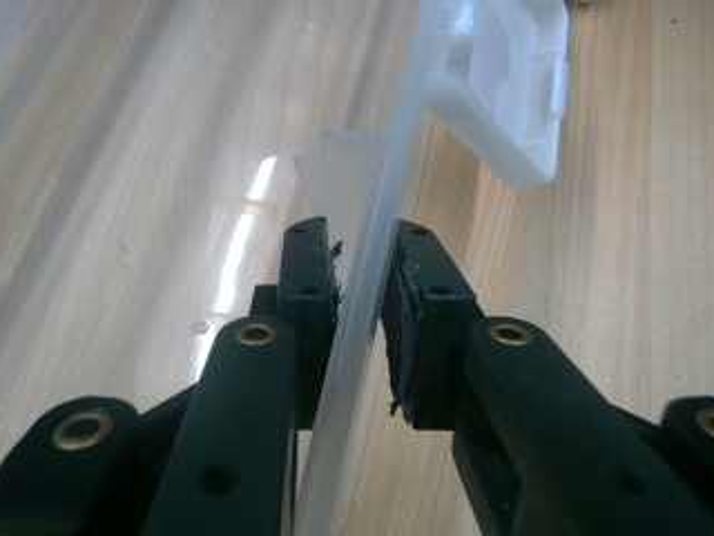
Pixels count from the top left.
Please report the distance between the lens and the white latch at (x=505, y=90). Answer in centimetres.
Relative to the camera, the white latch at (x=505, y=90) sits at a depth of 13.3cm.
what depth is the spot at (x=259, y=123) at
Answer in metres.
The spot at (x=259, y=123) sits 0.223m from the camera.
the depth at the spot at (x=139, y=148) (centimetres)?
The spot at (x=139, y=148) is at a depth of 22.2cm.
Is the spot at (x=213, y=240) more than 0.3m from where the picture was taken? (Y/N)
N.
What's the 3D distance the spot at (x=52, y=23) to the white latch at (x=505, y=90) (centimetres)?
The spot at (x=52, y=23) and the white latch at (x=505, y=90) are 27.5cm apart.
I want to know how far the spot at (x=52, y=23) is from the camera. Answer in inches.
The z-distance from the camera to the spot at (x=52, y=23) is 10.6in.
